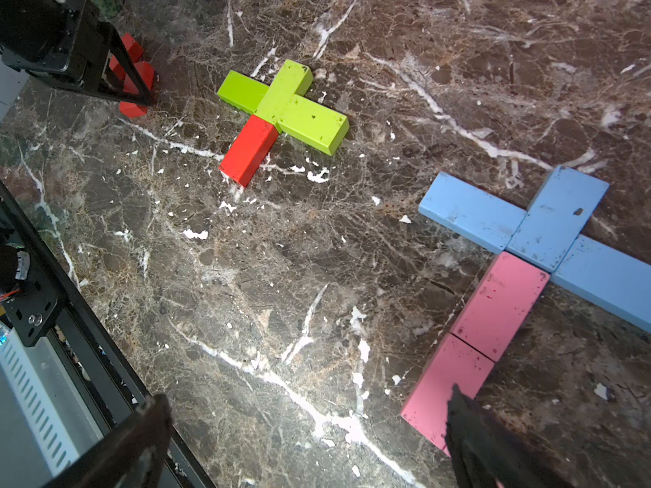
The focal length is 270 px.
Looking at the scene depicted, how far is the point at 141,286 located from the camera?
0.909 feet

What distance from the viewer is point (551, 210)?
185mm

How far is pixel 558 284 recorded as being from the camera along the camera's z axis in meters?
0.188

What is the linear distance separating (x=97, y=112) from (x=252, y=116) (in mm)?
265

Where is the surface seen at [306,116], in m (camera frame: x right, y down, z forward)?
(-0.018, -0.107, 0.250)

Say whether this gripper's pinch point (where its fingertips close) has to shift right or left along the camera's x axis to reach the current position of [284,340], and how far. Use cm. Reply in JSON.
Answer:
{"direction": "left", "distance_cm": 2.9}

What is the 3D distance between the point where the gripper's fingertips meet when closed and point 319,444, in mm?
139

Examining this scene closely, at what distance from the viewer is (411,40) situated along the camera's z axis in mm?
255

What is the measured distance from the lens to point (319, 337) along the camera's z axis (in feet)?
0.718

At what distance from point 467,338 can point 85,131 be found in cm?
50.1

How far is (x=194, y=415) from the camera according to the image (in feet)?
0.759

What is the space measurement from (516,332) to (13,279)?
515 mm

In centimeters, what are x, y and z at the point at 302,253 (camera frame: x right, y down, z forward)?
(-2.1, 0.8, 23.8)

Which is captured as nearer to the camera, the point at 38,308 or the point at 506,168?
the point at 506,168

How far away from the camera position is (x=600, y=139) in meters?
0.201

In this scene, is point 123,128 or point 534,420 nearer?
point 534,420

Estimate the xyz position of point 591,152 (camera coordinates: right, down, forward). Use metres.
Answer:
(0.179, -0.057, 0.200)

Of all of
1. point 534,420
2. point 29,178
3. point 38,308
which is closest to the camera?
point 534,420

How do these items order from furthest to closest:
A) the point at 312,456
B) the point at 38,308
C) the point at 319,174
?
the point at 38,308, the point at 319,174, the point at 312,456

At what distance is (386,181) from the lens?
0.233 metres

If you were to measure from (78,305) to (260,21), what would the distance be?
369 millimetres

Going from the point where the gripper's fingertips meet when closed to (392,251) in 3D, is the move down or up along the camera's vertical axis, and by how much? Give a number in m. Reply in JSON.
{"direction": "up", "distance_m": 0.047}

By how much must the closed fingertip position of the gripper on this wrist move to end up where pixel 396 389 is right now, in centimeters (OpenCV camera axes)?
(5.6, 4.4, 10.4)

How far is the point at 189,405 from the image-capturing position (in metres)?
0.234

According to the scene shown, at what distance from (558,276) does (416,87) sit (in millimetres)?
170

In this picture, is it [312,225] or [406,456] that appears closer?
[406,456]

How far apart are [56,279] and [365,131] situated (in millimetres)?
395
